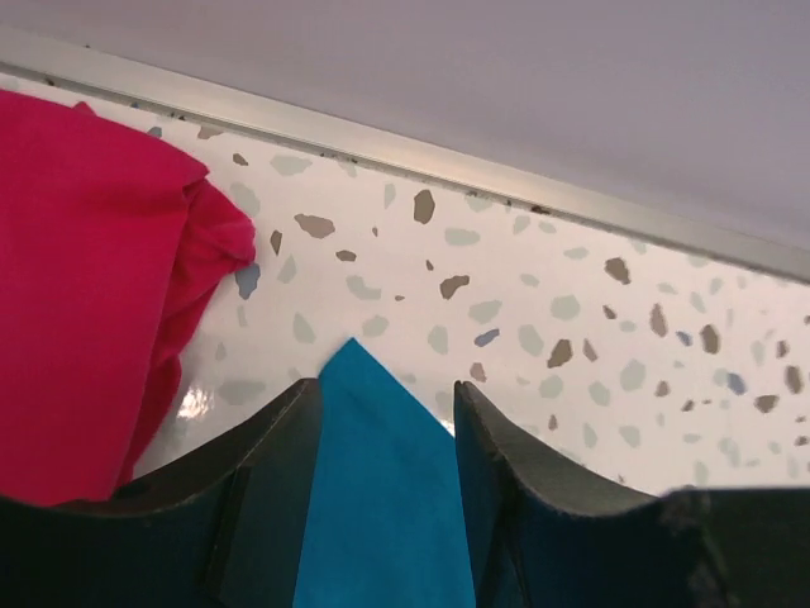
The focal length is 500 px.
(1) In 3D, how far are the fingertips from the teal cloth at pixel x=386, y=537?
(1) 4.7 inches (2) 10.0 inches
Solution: (1)
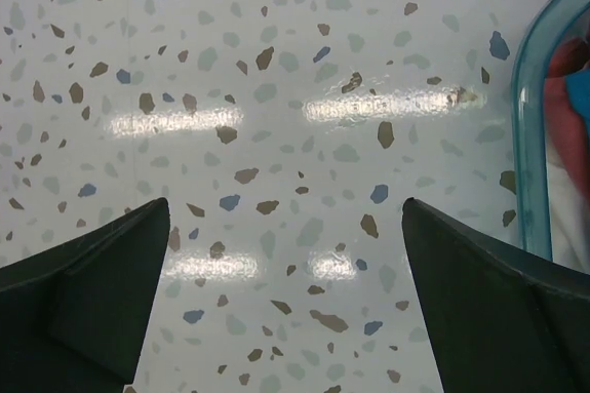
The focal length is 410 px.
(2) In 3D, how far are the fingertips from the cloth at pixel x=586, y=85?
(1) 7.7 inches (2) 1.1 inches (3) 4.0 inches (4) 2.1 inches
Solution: (1)
